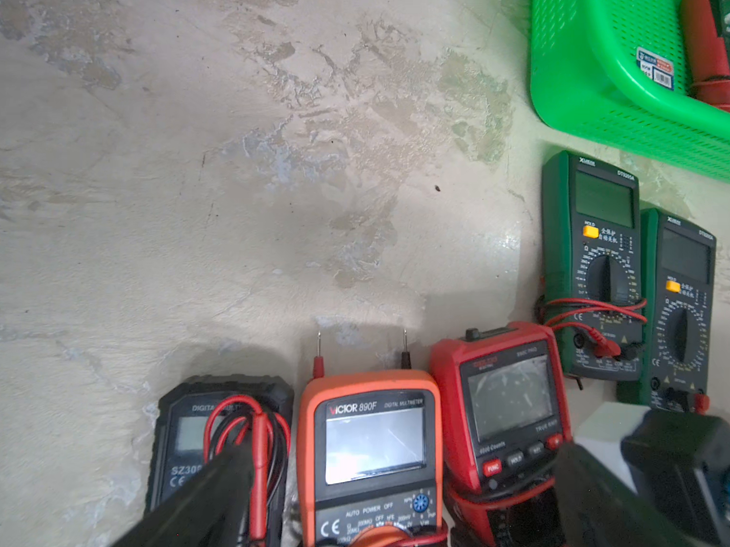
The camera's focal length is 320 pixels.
1. Which is positioned closer to the gripper's fingertips, the orange multimeter near (371, 427) or the bright green basket near (598, 99)?
orange multimeter
2. which is further from the gripper's fingertips, the green multimeter near (591, 241) or the black multimeter near (185, 407)? give the object's name.
green multimeter
